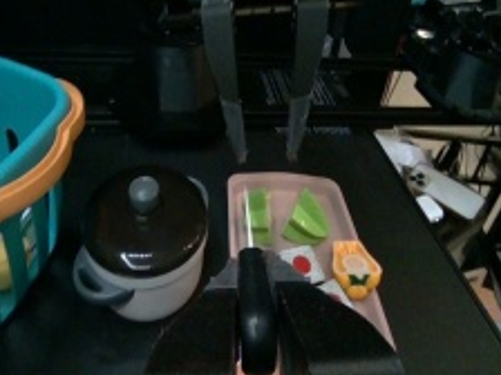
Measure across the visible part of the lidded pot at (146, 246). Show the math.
Real size ≈ 9.5 cm
Edge pixels: (83, 229), (201, 255)
Apparent size = √((201 − 83)² + (255 − 229)²) = 121 px
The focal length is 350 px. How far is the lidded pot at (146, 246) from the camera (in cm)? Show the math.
Depth = focal length × real size ÷ apparent size = 350 × 9.5 ÷ 121 = 27.5 cm
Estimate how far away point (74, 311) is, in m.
0.31
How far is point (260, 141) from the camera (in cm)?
49.7
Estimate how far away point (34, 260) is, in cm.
30.0
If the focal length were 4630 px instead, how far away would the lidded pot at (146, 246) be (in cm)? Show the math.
Depth = focal length × real size ÷ apparent size = 4630 × 9.5 ÷ 121 = 363.5 cm
